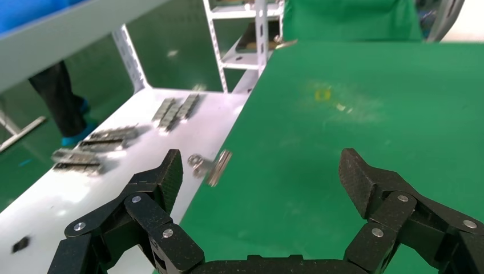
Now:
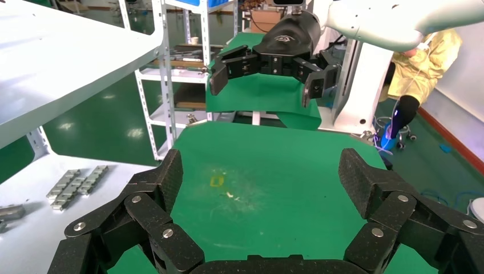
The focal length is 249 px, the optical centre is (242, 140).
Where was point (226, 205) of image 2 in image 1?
[339, 116]
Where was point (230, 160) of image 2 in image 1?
[333, 75]
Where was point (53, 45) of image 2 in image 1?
out of view
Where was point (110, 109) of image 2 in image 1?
[181, 60]
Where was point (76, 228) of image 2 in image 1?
on the gripper
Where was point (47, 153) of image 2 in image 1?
[143, 87]
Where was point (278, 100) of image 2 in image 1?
[367, 24]
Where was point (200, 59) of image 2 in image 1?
out of view
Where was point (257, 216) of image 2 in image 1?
[378, 126]
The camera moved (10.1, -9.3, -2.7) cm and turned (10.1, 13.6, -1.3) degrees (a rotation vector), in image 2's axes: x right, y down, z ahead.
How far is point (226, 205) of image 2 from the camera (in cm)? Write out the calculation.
In image 1: (339, 116)
Lens distortion: small
Without the rotation = (339, 116) rotated by (-10.1, -13.6, 1.3) degrees = (275, 162)
Shift in x = 275 - 226 = 49 px
Pixels from centre = 275 - 242 = 33 px
Depth = (focal length * move right - pixels from centre * move ahead) / shift = (249 * 10.1 - 33 * (-2.7)) / 49 = (2514.9 - (-89.1)) / 49 = 2604 / 49 = 53.1 cm
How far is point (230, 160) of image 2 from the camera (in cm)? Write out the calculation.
In image 1: (333, 75)
Lens distortion: small
Without the rotation = (333, 75) rotated by (-10.1, -13.6, 1.3) degrees = (269, 124)
Shift in x = 269 - 230 = 39 px
Pixels from centre = 269 - 242 = 27 px
Depth = (focal length * move right - pixels from centre * move ahead) / shift = (249 * 10.1 - 27 * (-2.7)) / 39 = (2514.9 - (-72.9)) / 39 = 2587.8 / 39 = 66.4 cm
